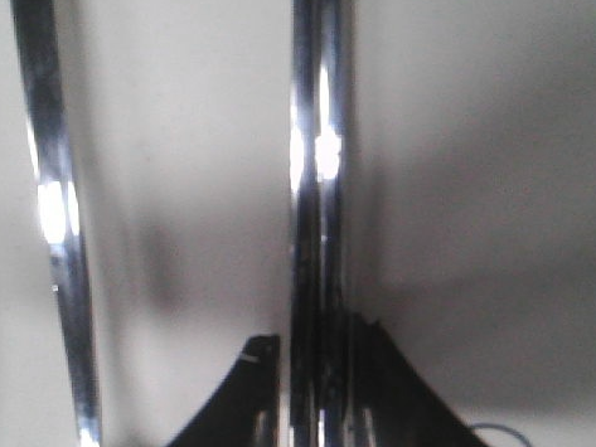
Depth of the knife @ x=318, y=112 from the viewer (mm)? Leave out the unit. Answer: 111
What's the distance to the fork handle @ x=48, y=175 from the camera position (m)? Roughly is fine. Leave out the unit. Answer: 0.12
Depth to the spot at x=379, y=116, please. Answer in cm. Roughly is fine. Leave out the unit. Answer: 11
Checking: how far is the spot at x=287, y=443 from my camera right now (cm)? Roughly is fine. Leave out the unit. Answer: 13
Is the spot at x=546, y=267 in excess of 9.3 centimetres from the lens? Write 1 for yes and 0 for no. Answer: 1
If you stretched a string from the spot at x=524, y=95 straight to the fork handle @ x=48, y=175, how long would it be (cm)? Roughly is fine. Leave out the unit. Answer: 9
